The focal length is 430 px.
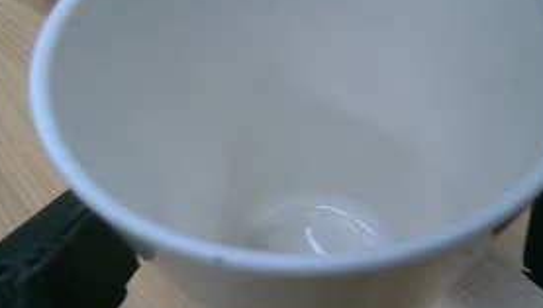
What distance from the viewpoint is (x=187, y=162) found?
0.105 metres

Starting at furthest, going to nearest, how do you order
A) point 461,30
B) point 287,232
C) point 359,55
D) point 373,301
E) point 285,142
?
point 287,232, point 285,142, point 359,55, point 461,30, point 373,301

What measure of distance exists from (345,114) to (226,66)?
3.6cm

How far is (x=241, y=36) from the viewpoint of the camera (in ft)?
0.314

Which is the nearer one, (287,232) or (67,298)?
(67,298)

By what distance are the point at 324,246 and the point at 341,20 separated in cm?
7.9

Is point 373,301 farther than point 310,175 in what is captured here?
No

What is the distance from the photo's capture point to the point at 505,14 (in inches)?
2.57

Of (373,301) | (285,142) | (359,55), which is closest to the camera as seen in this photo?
(373,301)

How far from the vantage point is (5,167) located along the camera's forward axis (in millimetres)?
180

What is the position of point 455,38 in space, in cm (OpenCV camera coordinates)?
(3.4, -2.2, 7.8)

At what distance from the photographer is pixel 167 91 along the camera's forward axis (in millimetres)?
90

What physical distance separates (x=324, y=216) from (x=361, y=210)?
0.56 inches

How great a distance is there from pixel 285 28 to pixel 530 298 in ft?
0.373

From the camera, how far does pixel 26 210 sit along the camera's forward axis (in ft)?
0.547

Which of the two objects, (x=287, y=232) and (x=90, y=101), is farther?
(x=287, y=232)

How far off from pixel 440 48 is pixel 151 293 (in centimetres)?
11.6

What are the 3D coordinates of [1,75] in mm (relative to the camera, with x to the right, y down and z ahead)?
(-132, -38, 214)

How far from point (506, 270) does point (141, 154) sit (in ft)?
0.398

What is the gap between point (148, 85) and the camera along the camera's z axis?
8.4 cm

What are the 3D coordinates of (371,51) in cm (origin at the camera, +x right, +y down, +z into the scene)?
(2.3, -2.3, 9.7)

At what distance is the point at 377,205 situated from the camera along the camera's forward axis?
0.448 ft

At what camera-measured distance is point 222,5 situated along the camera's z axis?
89 millimetres
